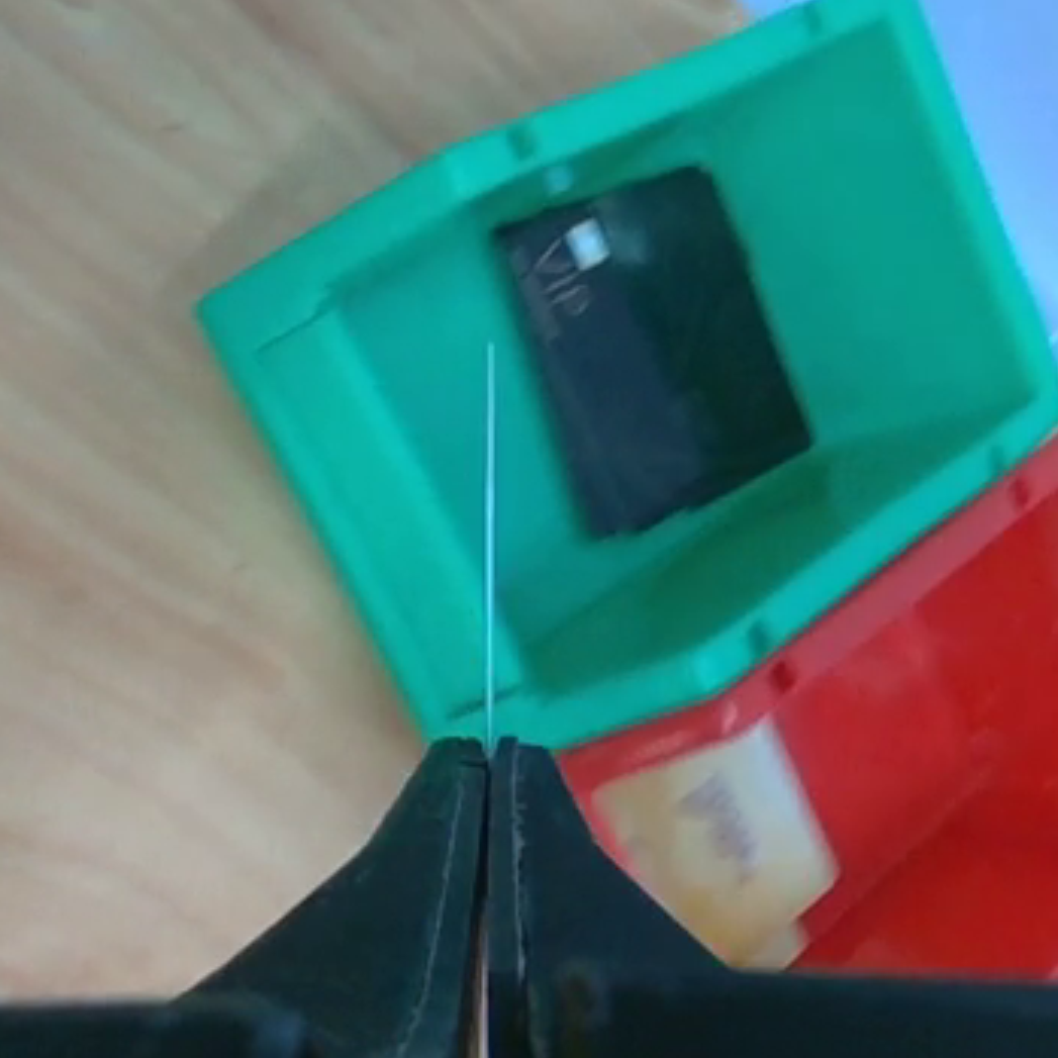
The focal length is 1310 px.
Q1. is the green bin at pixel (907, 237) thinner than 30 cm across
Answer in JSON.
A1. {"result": true}

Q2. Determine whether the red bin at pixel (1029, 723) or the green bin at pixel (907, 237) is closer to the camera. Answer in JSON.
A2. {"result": "green bin"}

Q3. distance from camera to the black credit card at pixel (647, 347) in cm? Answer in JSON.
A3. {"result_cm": 35.7}

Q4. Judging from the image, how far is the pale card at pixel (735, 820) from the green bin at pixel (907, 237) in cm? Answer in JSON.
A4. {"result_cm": 16.1}

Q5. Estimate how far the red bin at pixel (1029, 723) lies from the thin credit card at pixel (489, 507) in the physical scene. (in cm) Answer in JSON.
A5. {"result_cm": 17.8}

